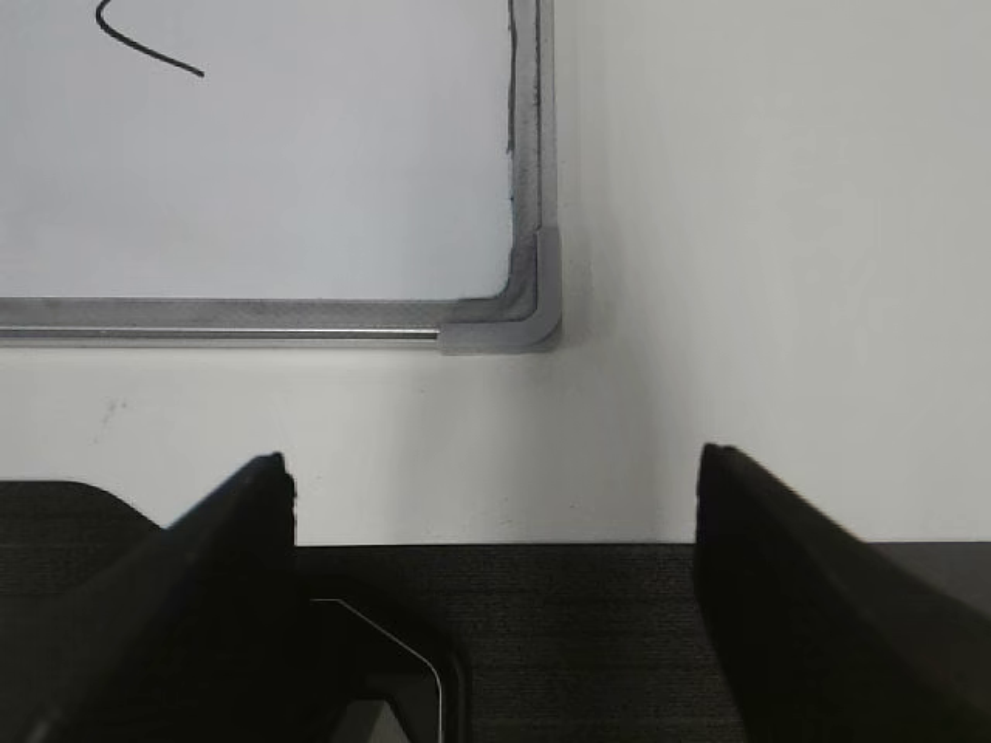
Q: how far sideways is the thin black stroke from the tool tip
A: Left: 156 millimeters
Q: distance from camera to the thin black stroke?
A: 322 millimeters
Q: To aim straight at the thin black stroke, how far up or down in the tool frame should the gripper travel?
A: Up: 60 millimeters
